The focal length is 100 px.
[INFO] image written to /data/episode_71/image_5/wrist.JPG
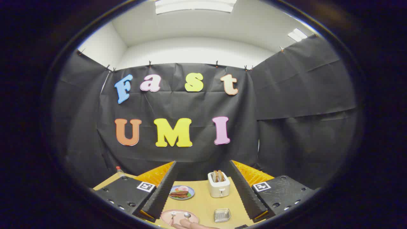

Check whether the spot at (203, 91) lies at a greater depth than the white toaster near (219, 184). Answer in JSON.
{"result": true}
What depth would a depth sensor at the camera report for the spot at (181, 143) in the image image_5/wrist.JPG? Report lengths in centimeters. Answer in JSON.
{"result_cm": 87.2}
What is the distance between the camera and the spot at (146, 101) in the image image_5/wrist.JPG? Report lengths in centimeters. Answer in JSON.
{"result_cm": 87.0}
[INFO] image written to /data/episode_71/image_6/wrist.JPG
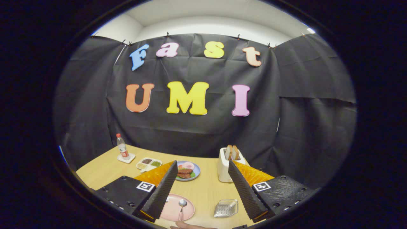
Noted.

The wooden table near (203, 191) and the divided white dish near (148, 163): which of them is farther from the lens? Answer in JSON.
{"result": "divided white dish"}
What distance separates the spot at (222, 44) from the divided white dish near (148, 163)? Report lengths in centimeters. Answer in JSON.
{"result_cm": 134.7}
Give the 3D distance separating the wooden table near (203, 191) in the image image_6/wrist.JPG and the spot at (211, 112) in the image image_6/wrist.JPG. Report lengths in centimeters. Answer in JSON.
{"result_cm": 64.8}
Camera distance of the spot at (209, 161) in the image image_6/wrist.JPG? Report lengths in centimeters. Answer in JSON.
{"result_cm": 68.3}
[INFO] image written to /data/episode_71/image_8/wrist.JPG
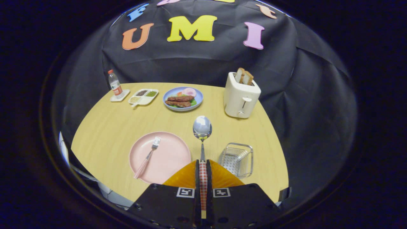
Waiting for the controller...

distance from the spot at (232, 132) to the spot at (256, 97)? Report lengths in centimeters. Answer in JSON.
{"result_cm": 18.7}
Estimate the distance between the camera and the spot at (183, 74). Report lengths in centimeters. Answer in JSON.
{"result_cm": 68.6}
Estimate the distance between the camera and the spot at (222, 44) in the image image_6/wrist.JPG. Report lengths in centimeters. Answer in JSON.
{"result_cm": 77.9}
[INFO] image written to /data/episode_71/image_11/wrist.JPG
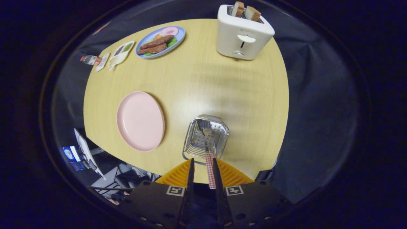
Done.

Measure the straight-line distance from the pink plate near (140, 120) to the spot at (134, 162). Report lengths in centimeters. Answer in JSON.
{"result_cm": 21.8}
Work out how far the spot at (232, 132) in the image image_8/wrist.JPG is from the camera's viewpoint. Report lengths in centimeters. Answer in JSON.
{"result_cm": 39.1}
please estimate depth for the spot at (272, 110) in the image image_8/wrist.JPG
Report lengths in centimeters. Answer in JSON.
{"result_cm": 86.8}
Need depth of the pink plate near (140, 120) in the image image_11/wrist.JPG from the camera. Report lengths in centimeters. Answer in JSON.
{"result_cm": 28.4}
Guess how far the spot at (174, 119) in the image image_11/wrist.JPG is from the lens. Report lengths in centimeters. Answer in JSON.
{"result_cm": 28.6}
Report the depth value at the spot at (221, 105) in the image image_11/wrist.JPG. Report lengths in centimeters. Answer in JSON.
{"result_cm": 27.9}
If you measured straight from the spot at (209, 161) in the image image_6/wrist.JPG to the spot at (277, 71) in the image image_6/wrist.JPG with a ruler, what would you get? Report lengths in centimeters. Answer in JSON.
{"result_cm": 117.8}
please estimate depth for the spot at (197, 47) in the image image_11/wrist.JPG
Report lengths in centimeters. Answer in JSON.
{"result_cm": 26.1}
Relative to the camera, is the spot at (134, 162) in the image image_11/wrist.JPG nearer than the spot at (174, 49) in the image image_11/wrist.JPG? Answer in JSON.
{"result": false}
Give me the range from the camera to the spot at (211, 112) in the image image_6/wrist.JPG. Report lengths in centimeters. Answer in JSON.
{"result_cm": 82.6}
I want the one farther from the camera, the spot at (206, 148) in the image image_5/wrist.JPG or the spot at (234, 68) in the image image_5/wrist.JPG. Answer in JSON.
{"result": "spot at (234, 68) in the image image_5/wrist.JPG"}
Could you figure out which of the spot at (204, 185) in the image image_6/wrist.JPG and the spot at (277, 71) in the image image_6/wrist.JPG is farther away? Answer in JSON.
{"result": "spot at (277, 71) in the image image_6/wrist.JPG"}
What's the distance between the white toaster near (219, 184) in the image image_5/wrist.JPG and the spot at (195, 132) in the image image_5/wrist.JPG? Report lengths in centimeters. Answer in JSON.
{"result_cm": 56.4}
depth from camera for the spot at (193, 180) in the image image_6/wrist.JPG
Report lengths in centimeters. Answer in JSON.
{"result_cm": 46.5}
